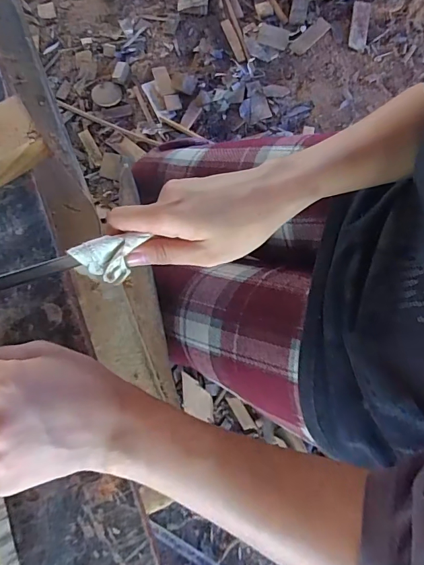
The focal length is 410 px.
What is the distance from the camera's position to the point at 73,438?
26.6cm

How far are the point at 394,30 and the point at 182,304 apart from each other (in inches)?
45.18

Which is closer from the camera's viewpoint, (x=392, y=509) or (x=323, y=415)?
(x=392, y=509)

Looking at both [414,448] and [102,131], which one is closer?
[414,448]

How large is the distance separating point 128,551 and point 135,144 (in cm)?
96.2

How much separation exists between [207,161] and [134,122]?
678mm

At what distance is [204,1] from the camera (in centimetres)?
111.2

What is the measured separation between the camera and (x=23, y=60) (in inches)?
17.74

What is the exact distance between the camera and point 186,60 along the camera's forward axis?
3.629 ft

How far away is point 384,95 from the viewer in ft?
3.519

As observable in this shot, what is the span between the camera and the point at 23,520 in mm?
302

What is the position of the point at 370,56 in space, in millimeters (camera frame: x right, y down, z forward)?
(468, -669, 1093)

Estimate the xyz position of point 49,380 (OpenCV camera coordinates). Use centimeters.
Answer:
(-9.6, 5.3, 26.2)

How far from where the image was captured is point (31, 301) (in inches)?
12.60

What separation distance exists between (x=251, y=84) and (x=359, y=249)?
0.871m

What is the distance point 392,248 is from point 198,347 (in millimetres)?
239

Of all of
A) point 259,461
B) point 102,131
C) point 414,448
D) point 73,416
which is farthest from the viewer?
point 102,131

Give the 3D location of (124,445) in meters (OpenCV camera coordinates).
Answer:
(-0.053, 0.094, 0.279)

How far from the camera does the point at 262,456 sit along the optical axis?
298 mm

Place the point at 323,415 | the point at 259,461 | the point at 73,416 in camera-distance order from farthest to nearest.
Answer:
the point at 323,415 → the point at 259,461 → the point at 73,416

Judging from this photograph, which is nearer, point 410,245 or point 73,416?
point 73,416

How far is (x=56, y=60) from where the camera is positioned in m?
1.132

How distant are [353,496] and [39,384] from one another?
0.205 meters
